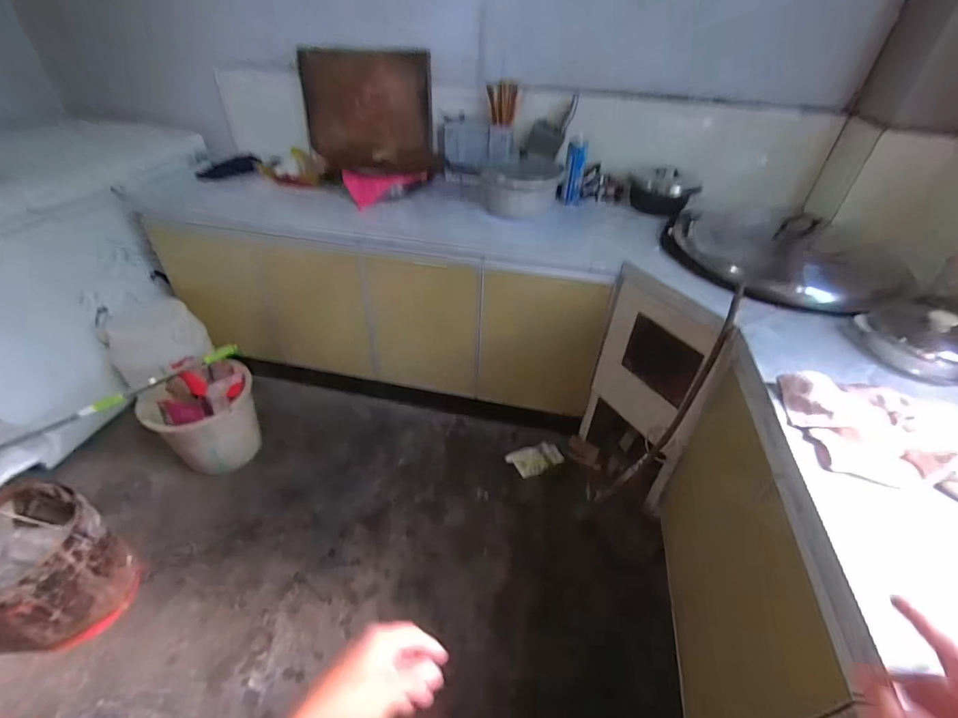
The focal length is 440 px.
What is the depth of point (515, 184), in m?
1.289
